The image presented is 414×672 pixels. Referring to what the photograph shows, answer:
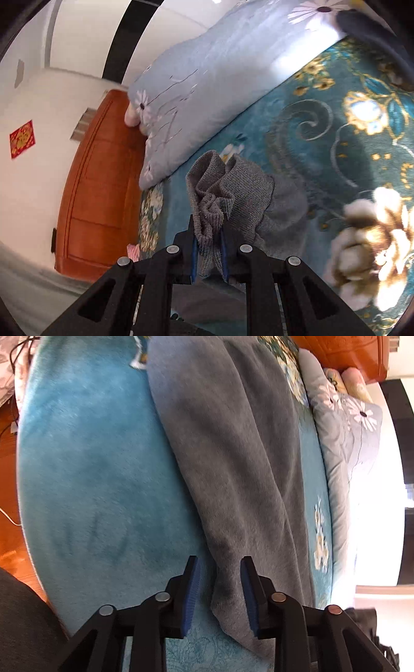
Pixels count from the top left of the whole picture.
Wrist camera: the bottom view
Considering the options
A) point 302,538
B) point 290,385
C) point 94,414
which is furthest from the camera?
point 290,385

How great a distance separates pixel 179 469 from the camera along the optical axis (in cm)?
14.0

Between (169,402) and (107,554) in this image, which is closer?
(107,554)

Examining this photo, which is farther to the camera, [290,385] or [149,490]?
[290,385]

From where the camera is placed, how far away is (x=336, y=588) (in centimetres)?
55.8

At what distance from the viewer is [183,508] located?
14.6cm

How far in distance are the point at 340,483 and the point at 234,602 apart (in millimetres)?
549

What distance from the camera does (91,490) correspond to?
10.2 centimetres

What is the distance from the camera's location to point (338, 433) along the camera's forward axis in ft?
1.56

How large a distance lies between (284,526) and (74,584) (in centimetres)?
21.2

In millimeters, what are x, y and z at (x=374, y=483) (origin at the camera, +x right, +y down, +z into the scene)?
(1569, -215, 1259)

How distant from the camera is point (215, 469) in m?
0.15

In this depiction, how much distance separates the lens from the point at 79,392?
91 mm

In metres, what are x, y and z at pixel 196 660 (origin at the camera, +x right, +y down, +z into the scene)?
(-0.013, 0.154, 0.138)

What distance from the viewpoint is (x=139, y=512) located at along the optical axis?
0.401 feet

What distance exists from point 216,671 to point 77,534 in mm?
203

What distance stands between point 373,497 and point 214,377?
1970mm
